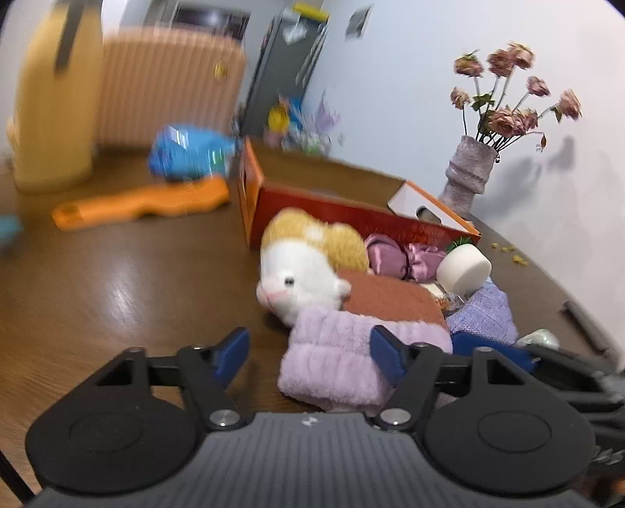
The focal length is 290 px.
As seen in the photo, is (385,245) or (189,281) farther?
(385,245)

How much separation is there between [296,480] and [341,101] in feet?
7.71

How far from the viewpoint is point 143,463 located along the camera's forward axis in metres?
0.04

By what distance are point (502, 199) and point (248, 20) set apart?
4.53 m

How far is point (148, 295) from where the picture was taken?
0.20 m

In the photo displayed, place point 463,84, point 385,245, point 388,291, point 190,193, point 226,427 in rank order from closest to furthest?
1. point 226,427
2. point 388,291
3. point 385,245
4. point 190,193
5. point 463,84

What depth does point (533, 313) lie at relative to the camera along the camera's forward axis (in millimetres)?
389

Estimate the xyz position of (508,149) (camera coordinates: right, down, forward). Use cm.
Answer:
(69.3, -39.3, 80.1)

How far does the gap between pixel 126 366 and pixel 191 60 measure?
519mm

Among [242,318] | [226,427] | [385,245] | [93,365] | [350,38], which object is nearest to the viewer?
[226,427]

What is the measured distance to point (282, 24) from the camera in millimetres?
2241

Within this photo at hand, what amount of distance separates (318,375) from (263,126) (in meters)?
3.09

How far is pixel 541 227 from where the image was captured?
699 millimetres

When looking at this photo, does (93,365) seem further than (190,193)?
No

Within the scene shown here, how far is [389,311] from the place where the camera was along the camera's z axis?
21.9 centimetres

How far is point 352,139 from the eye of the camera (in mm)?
1833

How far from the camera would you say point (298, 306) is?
7.54 inches

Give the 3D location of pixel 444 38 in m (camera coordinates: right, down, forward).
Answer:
(0.664, -1.118, 1.030)

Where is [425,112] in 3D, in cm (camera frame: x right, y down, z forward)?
(55.6, -72.7, 121.8)

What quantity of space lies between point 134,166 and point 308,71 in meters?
2.88

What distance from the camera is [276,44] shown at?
235.5cm

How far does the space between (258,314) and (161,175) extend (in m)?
0.31

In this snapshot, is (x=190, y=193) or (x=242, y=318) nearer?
(x=242, y=318)
